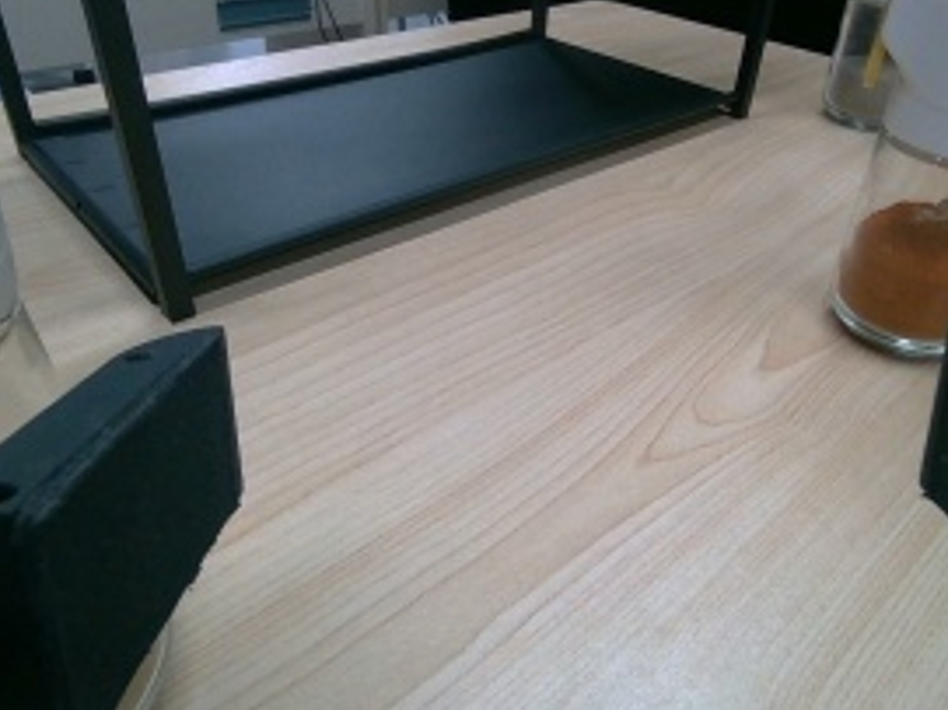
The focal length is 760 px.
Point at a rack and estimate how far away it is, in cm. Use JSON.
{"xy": [218, 183], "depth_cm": 37.3}
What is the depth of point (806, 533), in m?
0.217
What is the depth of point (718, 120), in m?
0.516
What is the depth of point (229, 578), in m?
0.195
